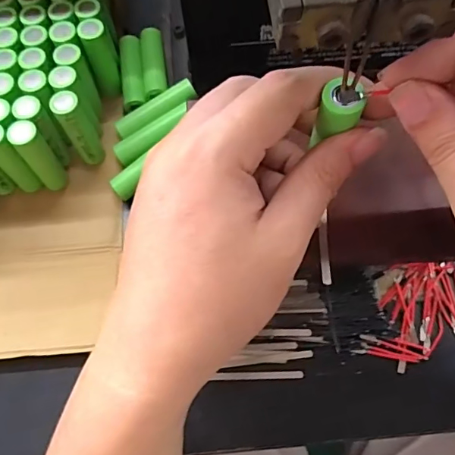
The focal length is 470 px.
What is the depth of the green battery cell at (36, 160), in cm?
32.1
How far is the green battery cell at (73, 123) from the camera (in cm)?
32.3
